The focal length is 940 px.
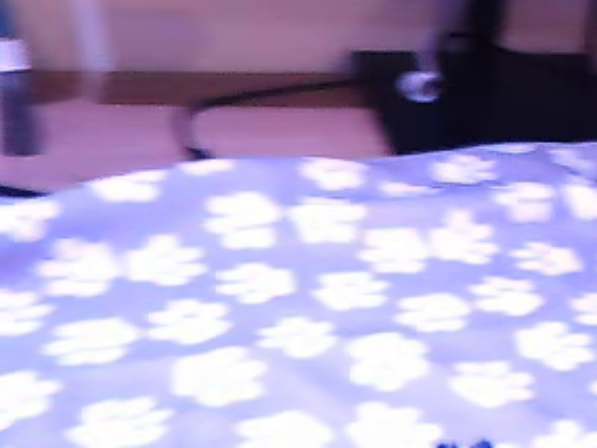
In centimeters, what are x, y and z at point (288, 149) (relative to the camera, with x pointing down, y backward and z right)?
(-4.5, -57.5, -0.6)

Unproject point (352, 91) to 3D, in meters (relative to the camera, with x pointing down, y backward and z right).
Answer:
(-0.092, -0.658, 0.038)

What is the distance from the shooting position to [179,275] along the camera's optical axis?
0.45 metres

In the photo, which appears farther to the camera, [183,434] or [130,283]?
[130,283]

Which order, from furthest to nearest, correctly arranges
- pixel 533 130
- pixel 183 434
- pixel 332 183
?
pixel 533 130
pixel 332 183
pixel 183 434

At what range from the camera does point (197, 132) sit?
59.1 cm

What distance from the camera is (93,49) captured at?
668 millimetres

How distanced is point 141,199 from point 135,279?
0.141 feet

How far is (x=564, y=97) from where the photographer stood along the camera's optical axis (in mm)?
642

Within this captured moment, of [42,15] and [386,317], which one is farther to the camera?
[42,15]

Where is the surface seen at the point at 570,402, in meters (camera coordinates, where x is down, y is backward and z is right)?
(0.073, -0.372, 0.110)

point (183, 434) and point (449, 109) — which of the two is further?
point (449, 109)

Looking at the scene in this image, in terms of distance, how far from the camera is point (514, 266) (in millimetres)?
462

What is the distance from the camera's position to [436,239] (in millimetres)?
475

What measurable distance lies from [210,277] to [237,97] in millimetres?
221

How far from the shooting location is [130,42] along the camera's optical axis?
668 mm

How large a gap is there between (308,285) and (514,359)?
10.3 cm

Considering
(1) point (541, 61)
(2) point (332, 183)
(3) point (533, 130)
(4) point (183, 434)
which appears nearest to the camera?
(4) point (183, 434)

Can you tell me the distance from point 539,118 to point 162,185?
267 mm

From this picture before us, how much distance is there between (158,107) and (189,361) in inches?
10.42

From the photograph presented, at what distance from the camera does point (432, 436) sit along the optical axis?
354mm

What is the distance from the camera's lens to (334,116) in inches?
24.46
